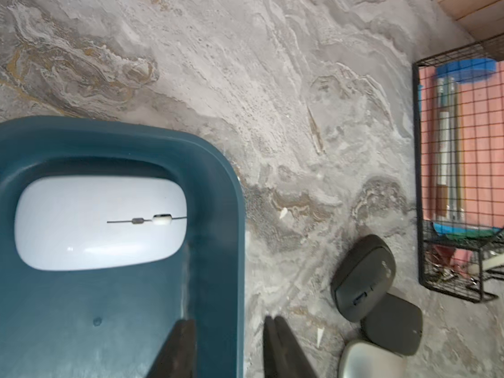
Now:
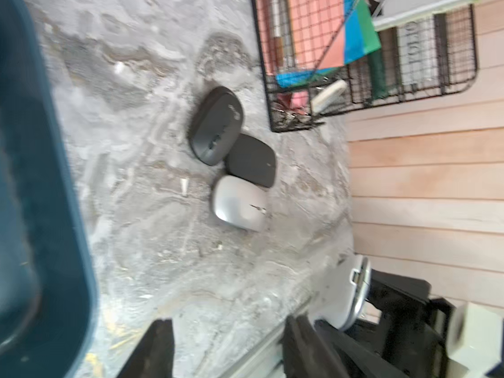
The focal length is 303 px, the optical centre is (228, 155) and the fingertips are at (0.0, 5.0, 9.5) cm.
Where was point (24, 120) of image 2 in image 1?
[213, 270]
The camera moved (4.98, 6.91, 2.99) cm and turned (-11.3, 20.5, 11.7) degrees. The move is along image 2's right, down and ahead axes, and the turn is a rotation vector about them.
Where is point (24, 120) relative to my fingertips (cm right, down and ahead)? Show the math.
Same point in image 1: (213, 270)
Lens distortion: small, but non-square pixels can throw off triangulation
Depth ~ 19.1 cm
Right of the camera = (x - centre x) * depth / focal length = (24 - 228) * 19.1 / 303 = -12.9 cm
Down from the camera = (y - centre y) * depth / focal length = (120 - 155) * 19.1 / 303 = -2.2 cm
Offset = (right, down, depth) - fingertips = (-12.9, -2.2, 19.1) - (0.0, 5.0, 9.5) = (-12.9, -7.2, 9.6) cm
Between the fingers? no
